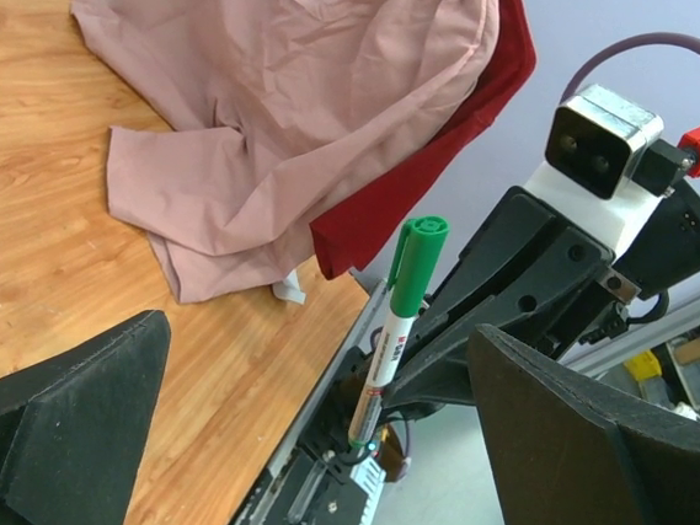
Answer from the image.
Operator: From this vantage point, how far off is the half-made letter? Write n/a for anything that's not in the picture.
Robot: n/a
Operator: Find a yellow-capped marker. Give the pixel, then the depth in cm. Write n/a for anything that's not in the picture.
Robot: n/a
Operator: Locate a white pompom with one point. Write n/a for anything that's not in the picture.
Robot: n/a
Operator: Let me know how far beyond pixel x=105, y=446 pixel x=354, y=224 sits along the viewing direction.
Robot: Approx. 43.1 cm
